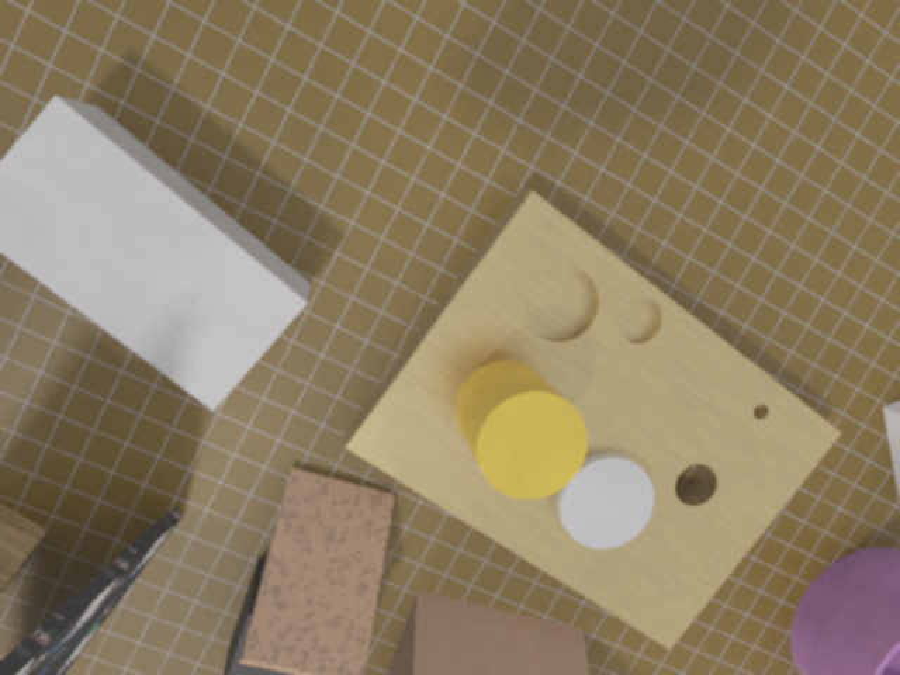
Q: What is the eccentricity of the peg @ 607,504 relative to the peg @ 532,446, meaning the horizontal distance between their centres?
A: About 7 cm.
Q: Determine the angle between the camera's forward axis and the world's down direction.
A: About 15 degrees.
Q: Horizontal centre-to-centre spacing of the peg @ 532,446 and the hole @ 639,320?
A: About 7 cm.
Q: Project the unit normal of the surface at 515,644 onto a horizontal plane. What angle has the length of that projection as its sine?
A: About 62 degrees.
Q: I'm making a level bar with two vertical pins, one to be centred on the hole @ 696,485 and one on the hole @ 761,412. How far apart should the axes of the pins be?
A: About 5 cm.
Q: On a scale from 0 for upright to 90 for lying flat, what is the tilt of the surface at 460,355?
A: About 90 degrees.
